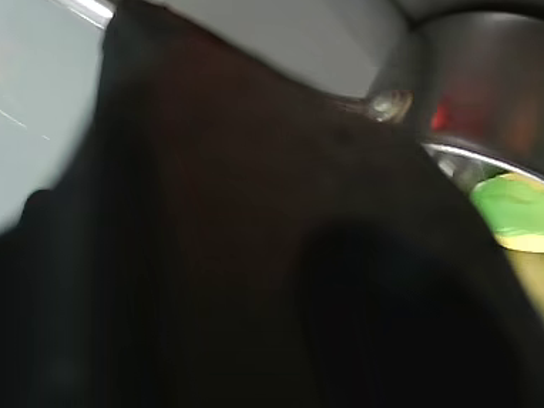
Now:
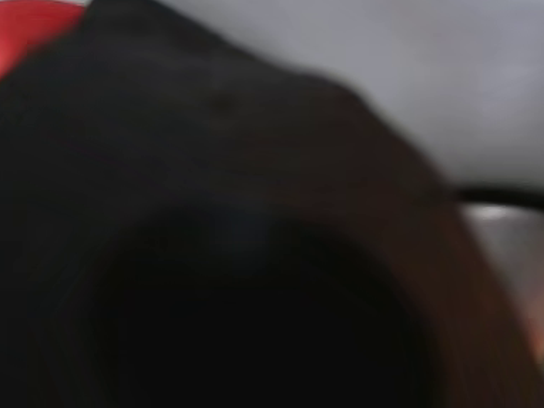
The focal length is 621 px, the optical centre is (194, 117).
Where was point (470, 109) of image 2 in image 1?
out of view
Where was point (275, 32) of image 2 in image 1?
out of view
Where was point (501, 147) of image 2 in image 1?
out of view
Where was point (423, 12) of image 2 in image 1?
out of view
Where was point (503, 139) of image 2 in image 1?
out of view
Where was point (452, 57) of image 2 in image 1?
out of view
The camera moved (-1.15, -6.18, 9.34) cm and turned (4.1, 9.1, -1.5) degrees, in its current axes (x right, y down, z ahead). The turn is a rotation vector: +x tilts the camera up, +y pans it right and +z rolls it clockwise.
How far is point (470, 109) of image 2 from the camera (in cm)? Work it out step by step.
Same point in image 1: out of view, so can't triangulate
Depth ≈ 19.5 cm
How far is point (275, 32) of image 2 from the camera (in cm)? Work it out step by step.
Same point in image 1: out of view, so can't triangulate
Depth ≈ 22.0 cm
